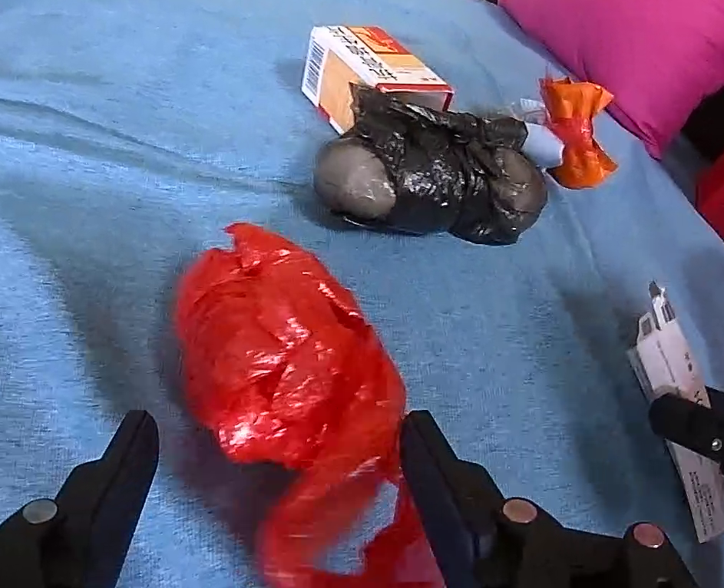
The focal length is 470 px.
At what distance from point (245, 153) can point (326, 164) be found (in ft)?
0.200

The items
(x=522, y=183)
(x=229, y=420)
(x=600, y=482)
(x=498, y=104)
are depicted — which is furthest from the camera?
(x=498, y=104)

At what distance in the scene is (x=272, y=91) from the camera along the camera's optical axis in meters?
0.267

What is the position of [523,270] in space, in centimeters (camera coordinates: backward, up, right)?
(-23.0, 1.2, 8.3)

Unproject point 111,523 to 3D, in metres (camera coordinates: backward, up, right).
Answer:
(-0.071, -0.043, -0.045)

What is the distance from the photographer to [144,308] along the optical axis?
16.1 centimetres

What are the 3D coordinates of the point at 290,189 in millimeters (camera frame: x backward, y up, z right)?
(-222, 51, -34)

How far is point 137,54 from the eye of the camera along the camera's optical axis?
0.260 meters

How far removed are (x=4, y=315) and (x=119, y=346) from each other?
0.161 ft

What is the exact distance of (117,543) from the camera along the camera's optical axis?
0.071 meters

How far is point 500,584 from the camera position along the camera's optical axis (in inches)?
2.60

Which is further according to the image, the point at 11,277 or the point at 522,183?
the point at 522,183

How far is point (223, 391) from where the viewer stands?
11.2 centimetres

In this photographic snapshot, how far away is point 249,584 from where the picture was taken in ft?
0.387

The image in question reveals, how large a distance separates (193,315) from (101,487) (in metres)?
0.061

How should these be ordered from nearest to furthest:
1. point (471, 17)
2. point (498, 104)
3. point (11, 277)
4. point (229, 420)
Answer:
point (229, 420) → point (11, 277) → point (498, 104) → point (471, 17)

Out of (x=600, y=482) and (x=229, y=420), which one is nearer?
(x=229, y=420)

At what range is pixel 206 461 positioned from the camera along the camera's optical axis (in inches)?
5.36

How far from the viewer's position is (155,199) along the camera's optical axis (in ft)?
0.638

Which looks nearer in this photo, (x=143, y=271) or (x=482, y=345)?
(x=143, y=271)

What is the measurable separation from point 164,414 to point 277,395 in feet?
0.178

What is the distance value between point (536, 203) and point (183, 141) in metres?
0.182

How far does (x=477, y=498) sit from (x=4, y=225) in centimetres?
20.1
